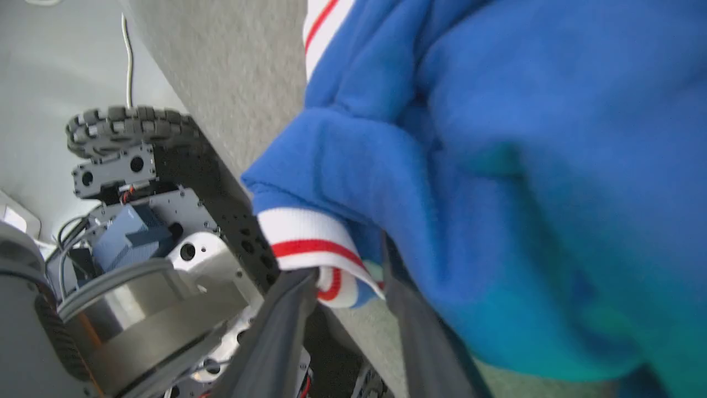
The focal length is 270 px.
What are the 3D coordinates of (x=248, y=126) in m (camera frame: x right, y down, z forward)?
(-0.059, -0.040, 0.156)

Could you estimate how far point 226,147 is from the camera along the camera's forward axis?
0.172 meters

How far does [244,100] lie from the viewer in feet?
0.502

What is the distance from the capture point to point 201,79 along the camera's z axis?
0.168 metres

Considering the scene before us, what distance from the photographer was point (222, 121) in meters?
0.167

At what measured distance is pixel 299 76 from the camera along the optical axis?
132mm

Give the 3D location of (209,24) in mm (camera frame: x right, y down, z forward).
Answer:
(-82, -99, 155)

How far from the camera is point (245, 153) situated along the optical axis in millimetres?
163

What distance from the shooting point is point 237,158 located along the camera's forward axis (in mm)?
168

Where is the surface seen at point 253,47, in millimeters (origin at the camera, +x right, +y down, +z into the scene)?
(-51, -78, 142)

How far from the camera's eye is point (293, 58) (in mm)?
131

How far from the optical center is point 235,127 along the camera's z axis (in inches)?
6.39
